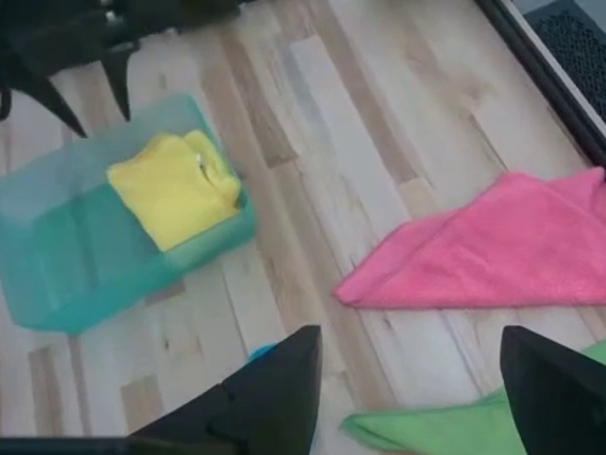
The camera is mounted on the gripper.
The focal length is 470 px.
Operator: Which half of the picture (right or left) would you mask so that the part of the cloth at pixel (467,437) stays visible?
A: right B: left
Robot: B
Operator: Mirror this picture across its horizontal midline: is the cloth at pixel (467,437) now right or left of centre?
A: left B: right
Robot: B
